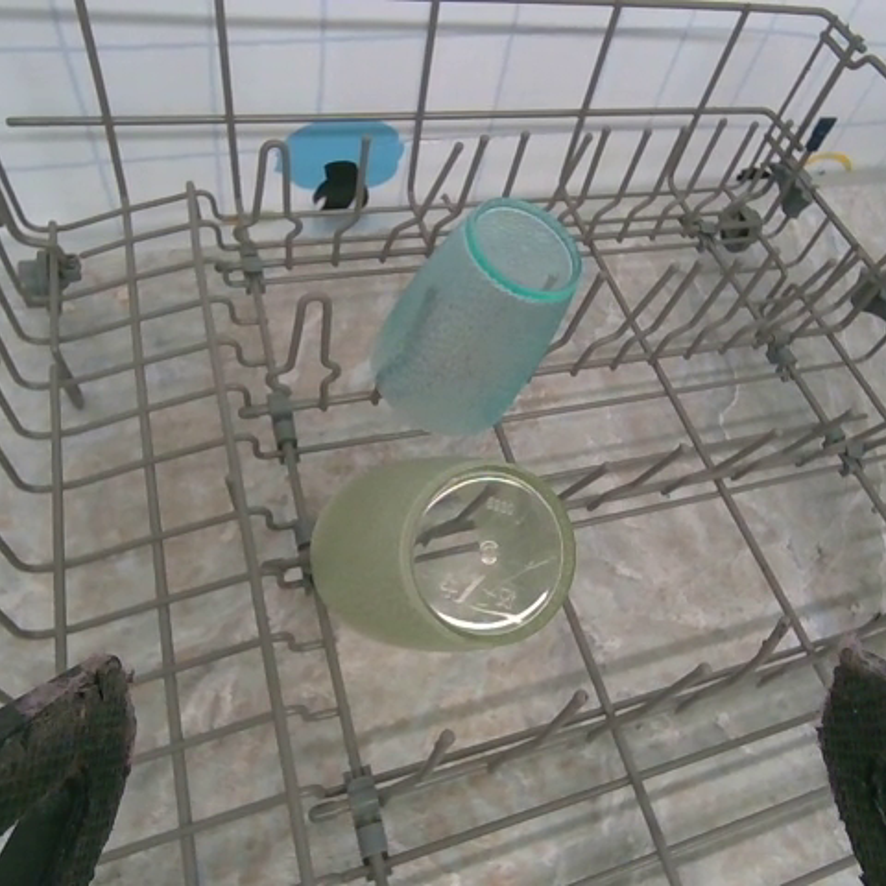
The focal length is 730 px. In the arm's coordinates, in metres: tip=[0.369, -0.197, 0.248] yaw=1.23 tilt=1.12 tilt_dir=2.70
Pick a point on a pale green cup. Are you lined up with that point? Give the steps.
Pale green cup: pixel (445, 554)
Going straight down, the gripper lands at: (369, 868)
Offset right in the picture ≈ 0.011 m
Offset up in the picture ≈ 0.072 m
Picture right, in the arm's axes = (cos(yaw), sin(yaw)) = (cos(1.23), sin(1.23)) = (0.334, 0.942)
Picture up, in the arm's axes = (-sin(yaw), cos(yaw)) = (-0.942, 0.334)
Move = offset right × picture right + offset up × picture up = 0.011 × (0.334, 0.942) + 0.072 × (-0.942, 0.334) = (-0.064, 0.034) m
Target = tip + move = (0.369, -0.197) + (-0.064, 0.034) = (0.305, -0.163) m
Distance to move = √((-0.064)² + 0.034²) = 0.072 m
Lined up (within 0.02 m)? 0.072 ≥ 0.02, so no
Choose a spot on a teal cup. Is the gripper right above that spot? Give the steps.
Teal cup: pixel (477, 314)
Going straight down, the gripper lands at: (369, 868)
Offset right in the picture ≈ 0.023 m
Offset up in the picture ≈ 0.189 m
Picture right, in the arm's axes = (cos(yaw), sin(yaw)) = (cos(1.23), sin(1.23)) = (0.334, 0.942)
Picture up, in the arm's axes = (-sin(yaw), cos(yaw)) = (-0.942, 0.334)
Move = offset right × picture right + offset up × picture up = 0.023 × (0.334, 0.942) + 0.189 × (-0.942, 0.334) = (-0.170, 0.085) m
Target = tip + move = (0.369, -0.197) + (-0.170, 0.085) = (0.199, -0.112) m
Distance to move = √((-0.170)² + 0.085²) = 0.190 m
Lined up (within 0.02 m)? 0.190 ≥ 0.02, so no
